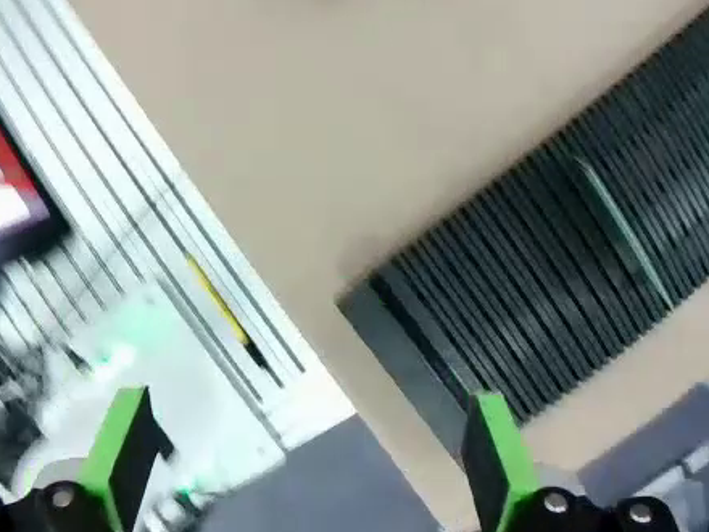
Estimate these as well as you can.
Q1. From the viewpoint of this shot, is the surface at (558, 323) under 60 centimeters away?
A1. Yep.

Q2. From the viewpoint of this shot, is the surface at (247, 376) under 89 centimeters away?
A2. Yep.

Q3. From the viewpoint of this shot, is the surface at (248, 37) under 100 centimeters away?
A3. Yep.

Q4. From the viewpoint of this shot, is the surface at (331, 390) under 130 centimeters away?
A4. Yep.

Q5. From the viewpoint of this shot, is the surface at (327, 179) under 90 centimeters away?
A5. Yep.

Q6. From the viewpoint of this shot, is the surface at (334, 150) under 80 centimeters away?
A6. Yep.

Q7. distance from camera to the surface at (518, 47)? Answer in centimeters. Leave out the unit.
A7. 42.0

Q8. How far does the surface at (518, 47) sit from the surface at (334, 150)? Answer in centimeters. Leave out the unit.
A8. 16.8

